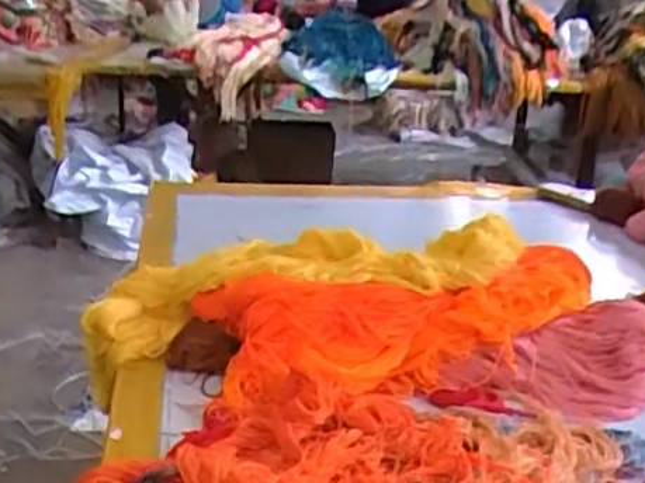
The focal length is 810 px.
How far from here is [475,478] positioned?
1.863 feet

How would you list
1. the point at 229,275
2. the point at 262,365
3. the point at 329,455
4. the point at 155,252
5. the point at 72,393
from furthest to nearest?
the point at 72,393 → the point at 155,252 → the point at 229,275 → the point at 262,365 → the point at 329,455

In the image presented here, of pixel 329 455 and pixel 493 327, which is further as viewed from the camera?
pixel 493 327

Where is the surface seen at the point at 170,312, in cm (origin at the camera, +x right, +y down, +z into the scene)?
(-15.9, 7.4, 83.9)

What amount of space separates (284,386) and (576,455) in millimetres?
251

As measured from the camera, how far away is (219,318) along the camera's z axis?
2.587 feet

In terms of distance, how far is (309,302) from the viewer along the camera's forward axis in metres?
0.764

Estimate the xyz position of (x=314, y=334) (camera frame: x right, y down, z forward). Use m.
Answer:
(-0.008, 0.088, 0.756)

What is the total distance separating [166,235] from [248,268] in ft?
1.498

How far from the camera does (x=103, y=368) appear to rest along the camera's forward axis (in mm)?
827

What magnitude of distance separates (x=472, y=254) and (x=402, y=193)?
666 mm

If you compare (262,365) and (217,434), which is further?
(262,365)

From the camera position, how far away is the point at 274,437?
0.650 m

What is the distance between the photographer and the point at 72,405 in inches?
80.92

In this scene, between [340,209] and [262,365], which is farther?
[340,209]

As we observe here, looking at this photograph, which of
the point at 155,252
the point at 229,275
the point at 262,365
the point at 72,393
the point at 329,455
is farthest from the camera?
the point at 72,393

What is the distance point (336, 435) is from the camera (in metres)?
0.626

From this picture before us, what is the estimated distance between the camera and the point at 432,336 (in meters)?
0.767

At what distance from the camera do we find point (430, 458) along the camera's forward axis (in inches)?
23.45

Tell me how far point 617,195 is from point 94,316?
90.0 cm

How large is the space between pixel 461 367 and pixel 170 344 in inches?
11.19

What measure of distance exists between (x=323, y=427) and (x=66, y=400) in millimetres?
1599

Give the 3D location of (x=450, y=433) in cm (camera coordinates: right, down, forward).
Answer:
(9.6, 14.5, 61.5)
